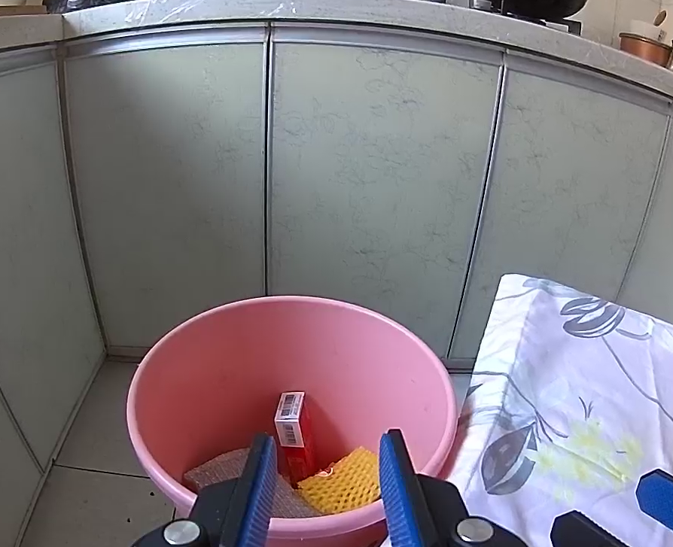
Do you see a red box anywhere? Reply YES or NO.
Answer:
YES
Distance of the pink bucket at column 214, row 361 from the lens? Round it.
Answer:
~38 cm
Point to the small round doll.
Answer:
small round doll not found
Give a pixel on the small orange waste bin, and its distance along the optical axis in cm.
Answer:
no small orange waste bin in view
